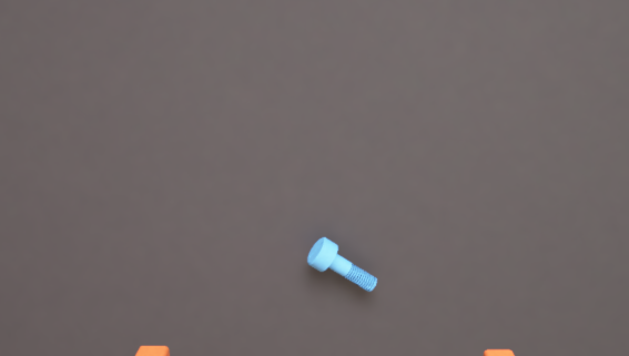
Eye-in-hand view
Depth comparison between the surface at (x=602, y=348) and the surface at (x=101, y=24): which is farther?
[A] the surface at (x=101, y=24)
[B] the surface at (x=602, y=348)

[B]

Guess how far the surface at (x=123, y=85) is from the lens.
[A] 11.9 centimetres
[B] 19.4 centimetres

[B]

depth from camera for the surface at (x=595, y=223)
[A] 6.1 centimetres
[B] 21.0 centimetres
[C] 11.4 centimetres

[B]

